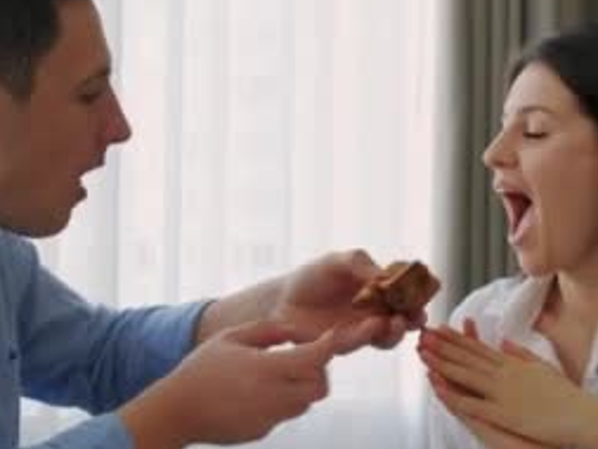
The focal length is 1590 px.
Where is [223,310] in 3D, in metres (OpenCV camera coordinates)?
(-0.09, 0.10, 1.90)

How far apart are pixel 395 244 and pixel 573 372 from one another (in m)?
1.30

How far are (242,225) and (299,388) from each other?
5.09 feet

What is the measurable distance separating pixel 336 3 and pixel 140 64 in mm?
541

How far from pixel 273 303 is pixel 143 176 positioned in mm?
961

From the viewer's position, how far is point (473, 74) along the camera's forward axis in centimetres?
330

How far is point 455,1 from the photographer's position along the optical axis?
329 centimetres

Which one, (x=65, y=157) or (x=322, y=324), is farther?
(x=322, y=324)

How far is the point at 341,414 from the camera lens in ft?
10.4

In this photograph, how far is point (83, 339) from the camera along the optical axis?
189 centimetres

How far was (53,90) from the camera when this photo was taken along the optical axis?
59.1 inches

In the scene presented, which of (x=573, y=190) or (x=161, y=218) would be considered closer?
(x=573, y=190)

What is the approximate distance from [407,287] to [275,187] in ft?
4.06

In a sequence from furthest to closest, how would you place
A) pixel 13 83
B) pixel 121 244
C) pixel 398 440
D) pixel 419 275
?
pixel 398 440
pixel 121 244
pixel 419 275
pixel 13 83

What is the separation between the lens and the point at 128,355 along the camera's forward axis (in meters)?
1.88

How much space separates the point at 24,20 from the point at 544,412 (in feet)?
2.27

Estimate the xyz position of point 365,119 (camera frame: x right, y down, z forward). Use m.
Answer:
(0.13, -0.21, 3.20)

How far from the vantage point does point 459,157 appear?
3263mm

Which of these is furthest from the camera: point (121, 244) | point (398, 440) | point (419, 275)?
point (398, 440)

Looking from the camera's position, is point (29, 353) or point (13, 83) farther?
point (29, 353)

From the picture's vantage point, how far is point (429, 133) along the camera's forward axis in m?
3.31

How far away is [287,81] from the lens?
3.04 meters

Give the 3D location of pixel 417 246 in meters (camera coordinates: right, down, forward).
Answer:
(0.25, 0.05, 3.32)
